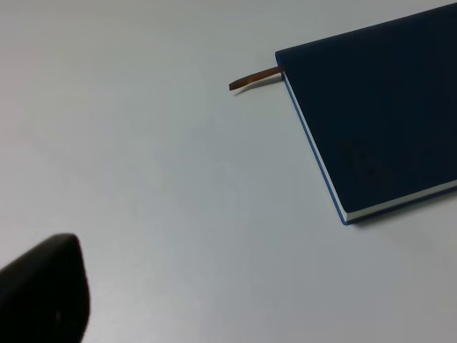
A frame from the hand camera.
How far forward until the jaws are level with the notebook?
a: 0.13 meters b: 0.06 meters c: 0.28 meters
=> c
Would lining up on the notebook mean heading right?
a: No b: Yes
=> b
